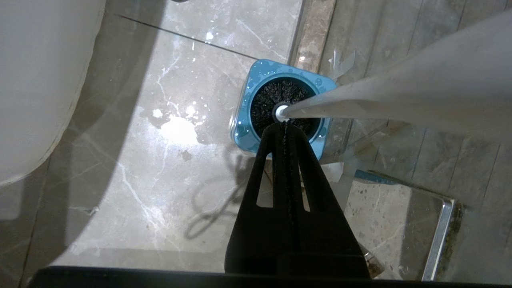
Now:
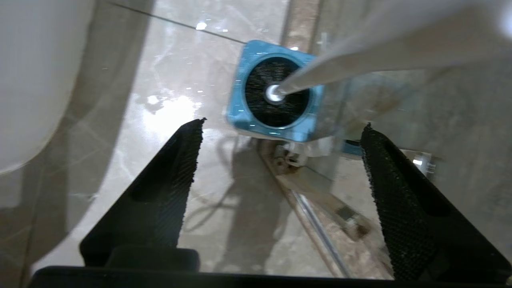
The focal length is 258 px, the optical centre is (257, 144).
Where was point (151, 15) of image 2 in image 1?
[159, 28]
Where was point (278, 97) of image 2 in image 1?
[287, 119]
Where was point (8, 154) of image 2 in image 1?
[9, 166]
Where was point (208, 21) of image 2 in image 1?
[216, 35]
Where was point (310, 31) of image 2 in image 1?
[319, 47]
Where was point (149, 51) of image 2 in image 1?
[156, 64]
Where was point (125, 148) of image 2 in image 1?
[127, 162]
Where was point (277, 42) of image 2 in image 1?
[285, 57]
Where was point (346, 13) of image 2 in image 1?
[357, 30]
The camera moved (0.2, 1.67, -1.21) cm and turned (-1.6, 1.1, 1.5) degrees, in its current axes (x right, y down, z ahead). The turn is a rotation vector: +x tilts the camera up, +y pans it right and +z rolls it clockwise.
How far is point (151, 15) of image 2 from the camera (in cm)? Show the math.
Match in image 1: (159, 28)
Lens distortion: small
Corrected for the turn = (159, 28) rotated by (1.6, -1.1, -1.5) degrees = (149, 21)
Shift in y = 21 - 15 = 6 px, too small to triangulate
Depth ~ 42.4 cm
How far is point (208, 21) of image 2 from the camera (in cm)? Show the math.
Match in image 1: (216, 35)
Lens distortion: small
Corrected for the turn = (216, 35) rotated by (1.6, -1.1, -1.5) degrees = (207, 27)
Shift in y = 27 - 21 = 6 px, too small to triangulate
Depth ~ 44.0 cm
